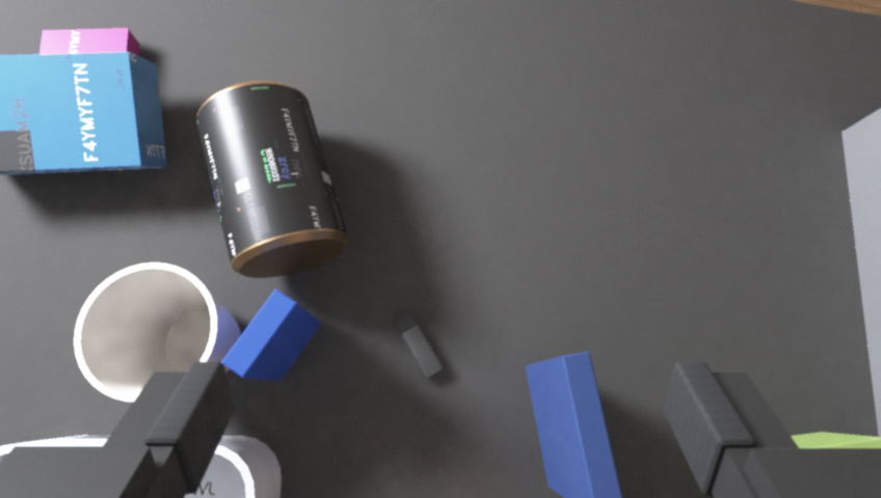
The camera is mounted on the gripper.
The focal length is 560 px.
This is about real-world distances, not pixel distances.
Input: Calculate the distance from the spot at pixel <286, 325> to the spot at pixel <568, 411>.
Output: 15.7 centimetres
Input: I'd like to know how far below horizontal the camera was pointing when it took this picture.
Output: 75 deg
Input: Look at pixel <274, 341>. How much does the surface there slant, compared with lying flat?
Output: 89 deg
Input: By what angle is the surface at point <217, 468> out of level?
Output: 0 deg
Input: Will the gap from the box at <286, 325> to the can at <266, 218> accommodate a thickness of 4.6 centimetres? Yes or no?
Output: No
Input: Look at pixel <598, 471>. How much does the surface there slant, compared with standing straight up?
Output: 90 deg
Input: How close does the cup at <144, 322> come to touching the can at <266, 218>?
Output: 2.0 centimetres
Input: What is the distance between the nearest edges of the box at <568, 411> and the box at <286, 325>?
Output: 14.2 centimetres
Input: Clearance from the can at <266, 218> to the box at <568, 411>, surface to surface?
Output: 14.2 centimetres
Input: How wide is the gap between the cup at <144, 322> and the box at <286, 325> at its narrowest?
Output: 0.8 centimetres
